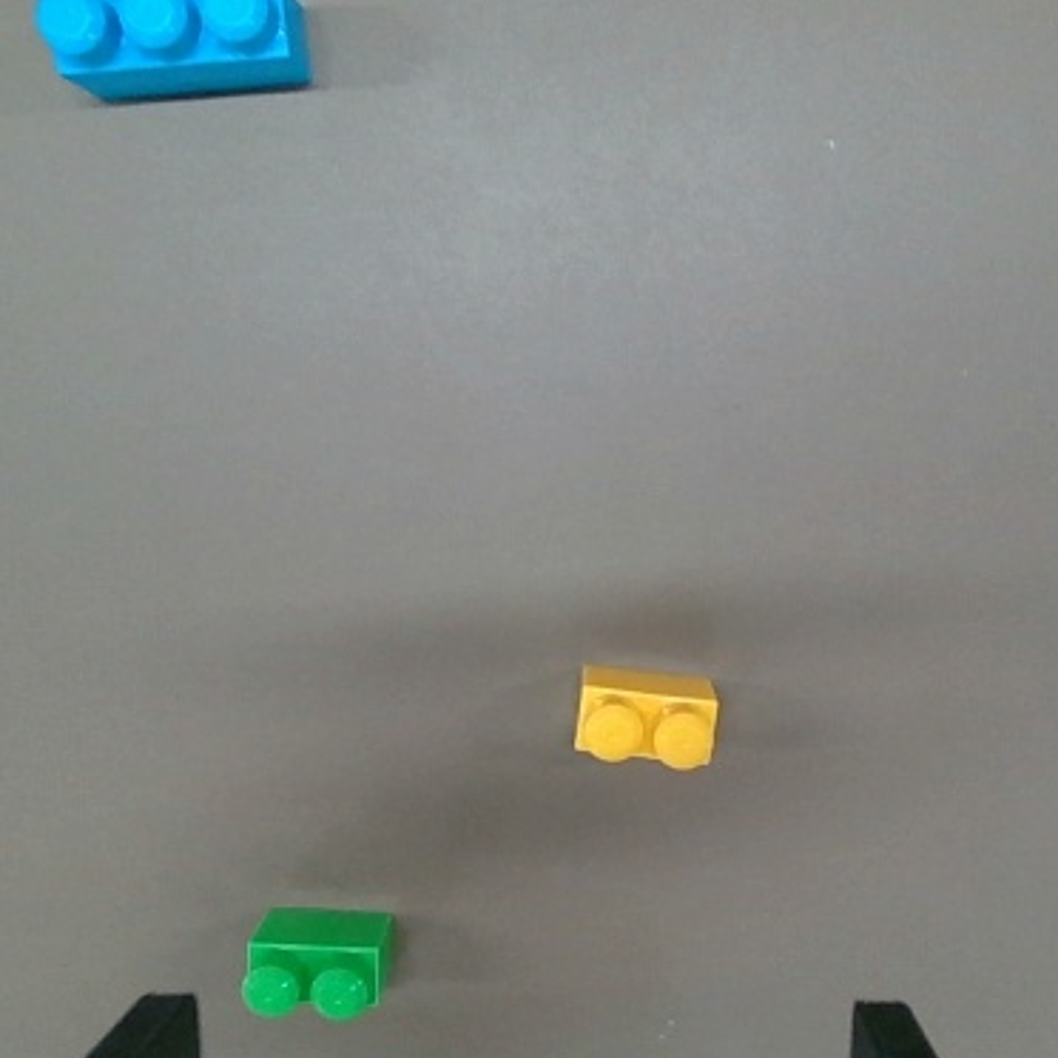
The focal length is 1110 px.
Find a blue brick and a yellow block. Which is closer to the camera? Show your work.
Blue brick: at (172, 29), depth ≈ 42.7 cm
Yellow block: at (649, 720), depth ≈ 49.8 cm
Compare the depths: 42.7 < 49.8
Closer: blue brick
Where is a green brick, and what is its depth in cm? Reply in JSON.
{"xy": [322, 959], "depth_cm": 51.8}
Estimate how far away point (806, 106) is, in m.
0.483
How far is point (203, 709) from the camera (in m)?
0.531
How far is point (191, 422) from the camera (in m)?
0.503
